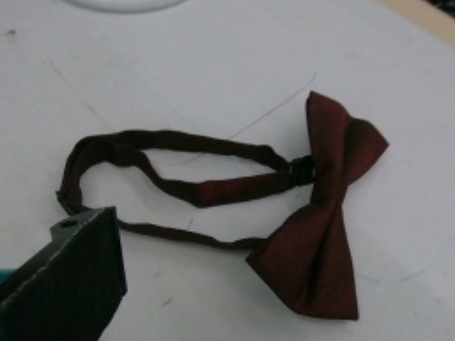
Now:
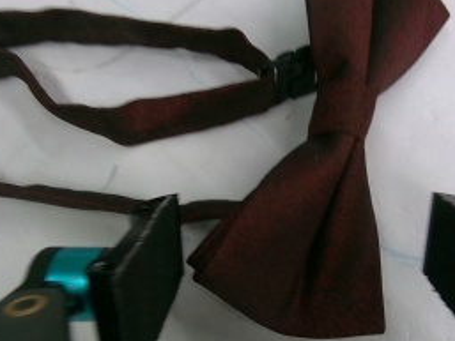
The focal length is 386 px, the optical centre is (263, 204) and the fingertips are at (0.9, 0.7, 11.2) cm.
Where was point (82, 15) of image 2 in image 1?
[180, 134]
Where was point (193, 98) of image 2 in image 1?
[243, 181]
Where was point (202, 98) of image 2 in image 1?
[248, 181]
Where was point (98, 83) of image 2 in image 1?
[183, 172]
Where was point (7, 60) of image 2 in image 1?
[136, 156]
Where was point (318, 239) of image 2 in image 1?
[317, 257]
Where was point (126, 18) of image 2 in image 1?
[204, 137]
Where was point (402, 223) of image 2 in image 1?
[367, 259]
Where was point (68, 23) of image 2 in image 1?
[170, 138]
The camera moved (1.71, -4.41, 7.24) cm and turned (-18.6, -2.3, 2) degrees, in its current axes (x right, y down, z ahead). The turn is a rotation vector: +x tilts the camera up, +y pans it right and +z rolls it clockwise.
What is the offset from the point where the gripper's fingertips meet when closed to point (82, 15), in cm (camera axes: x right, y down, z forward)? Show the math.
In image 1: (180, 134)
Lens distortion: small
With the camera's turn undone = (180, 134) rotated by (18.6, 2.3, -2) degrees = (182, -4)
Parallax in x = 182 - 82 = 100 px
Pixels from centre = 182 - 263 = -81 px
Depth = (focal length * move right - pixels from centre * move ahead) / parallax = (386 * 1.71 - (-81) * 7.24) / 100 = (660.06 - (-586.44)) / 100 = 1246.5 / 100 = 12.5 cm
Right of the camera = (x - centre x) * depth / focal length = (82 - 263) * 12.5 / 386 = -5.9 cm
Down from the camera = (y - centre y) * depth / focal length = (15 - 204) * 12.5 / 386 = -6.1 cm
From the fingertips = (right, down, depth) - fingertips = (-5.9, -6.1, 12.5) - (0.9, 0.7, 11.2) = (-6.8, -6.8, 1.3) cm
If I closed now, would that point be between the fingertips? no
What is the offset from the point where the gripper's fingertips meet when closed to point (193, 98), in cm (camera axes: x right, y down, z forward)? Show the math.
In image 1: (243, 181)
Lens distortion: small
With the camera's turn undone = (243, 181) rotated by (18.6, 2.3, -2) degrees = (255, 49)
Parallax in x = 255 - 193 = 62 px
Pixels from centre = 255 - 263 = -8 px
Depth = (focal length * move right - pixels from centre * move ahead) / parallax = (386 * 1.71 - (-8) * 7.24) / 62 = (660.06 - (-57.92)) / 62 = 717.98 / 62 = 11.6 cm
Right of the camera = (x - centre x) * depth / focal length = (193 - 263) * 11.6 / 386 = -2.1 cm
Down from the camera = (y - centre y) * depth / focal length = (98 - 204) * 11.6 / 386 = -3.2 cm
From the fingertips = (right, down, depth) - fingertips = (-2.1, -3.2, 11.6) - (0.9, 0.7, 11.2) = (-3.0, -3.9, 0.4) cm
If I closed now, would that point be between the fingertips? no
